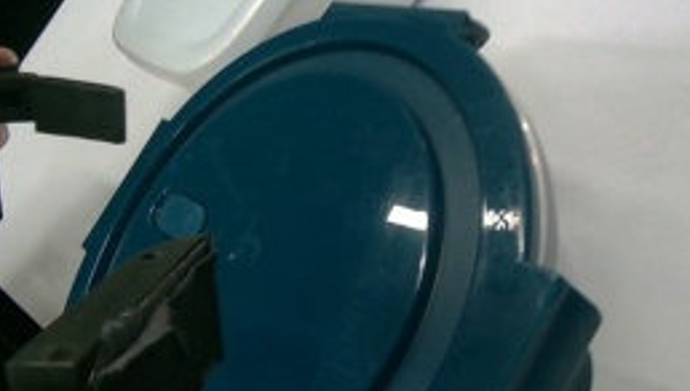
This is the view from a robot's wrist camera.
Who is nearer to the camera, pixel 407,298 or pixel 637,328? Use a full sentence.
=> In this photo, of pixel 407,298 and pixel 637,328, the one closer to the camera is pixel 407,298.
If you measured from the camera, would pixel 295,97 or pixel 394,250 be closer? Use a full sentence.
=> Between pixel 295,97 and pixel 394,250, the one that comes first in depth is pixel 394,250.
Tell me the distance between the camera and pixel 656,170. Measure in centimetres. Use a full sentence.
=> The depth at pixel 656,170 is 16.1cm.
